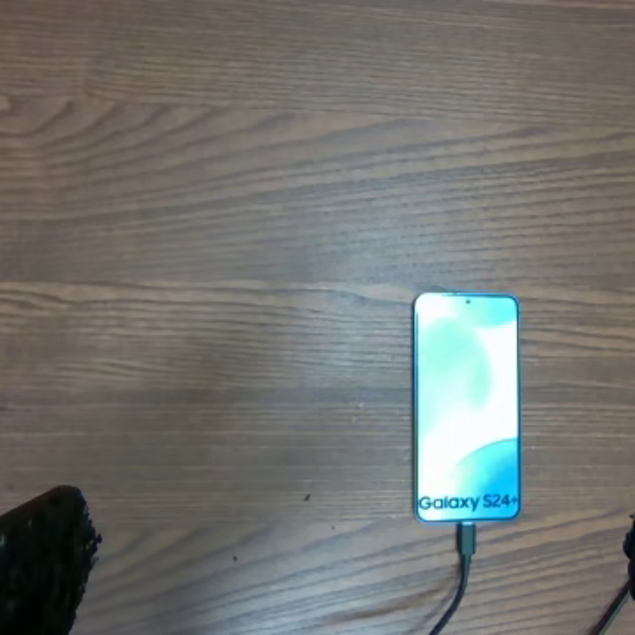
Along its longest axis, the phone seen at 466,323 measures 15.7 centimeters.
A grasp on the phone seen at 466,323 requires a jaw opening of about 7.4 centimeters.
